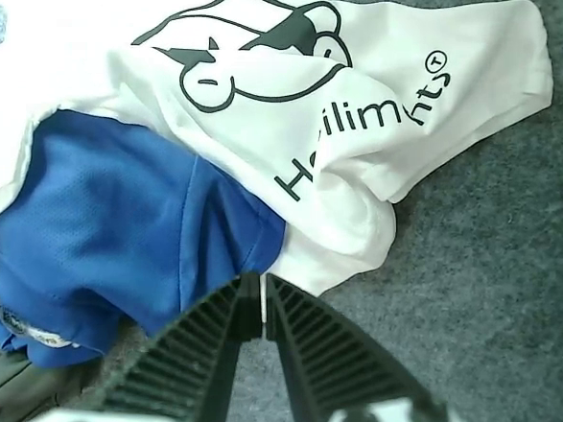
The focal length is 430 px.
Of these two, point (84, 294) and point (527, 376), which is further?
point (527, 376)

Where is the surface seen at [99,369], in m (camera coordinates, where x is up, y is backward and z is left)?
(-0.102, -0.280, 0.117)

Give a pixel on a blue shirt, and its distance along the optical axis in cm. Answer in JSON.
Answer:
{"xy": [125, 239], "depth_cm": 20.5}

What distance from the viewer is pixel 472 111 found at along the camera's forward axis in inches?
8.87

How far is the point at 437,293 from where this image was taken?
0.801ft

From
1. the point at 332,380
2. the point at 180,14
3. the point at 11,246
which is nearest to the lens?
the point at 332,380

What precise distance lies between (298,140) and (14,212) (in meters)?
0.135

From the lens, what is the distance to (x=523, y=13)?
0.691ft

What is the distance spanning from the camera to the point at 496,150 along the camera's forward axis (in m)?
0.237

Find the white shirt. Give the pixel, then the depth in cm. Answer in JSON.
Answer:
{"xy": [344, 97], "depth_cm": 21.8}

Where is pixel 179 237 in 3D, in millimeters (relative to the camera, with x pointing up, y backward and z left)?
(-13, -213, 50)

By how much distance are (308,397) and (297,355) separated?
13 mm

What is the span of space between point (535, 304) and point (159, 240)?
0.203 m

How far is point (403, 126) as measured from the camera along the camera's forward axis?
21.1cm

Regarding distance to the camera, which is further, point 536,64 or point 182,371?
point 536,64

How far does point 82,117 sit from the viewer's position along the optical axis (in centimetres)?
19.4

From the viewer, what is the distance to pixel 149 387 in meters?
0.085

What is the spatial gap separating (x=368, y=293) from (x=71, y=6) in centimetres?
25.2

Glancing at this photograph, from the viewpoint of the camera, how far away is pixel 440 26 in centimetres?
22.3
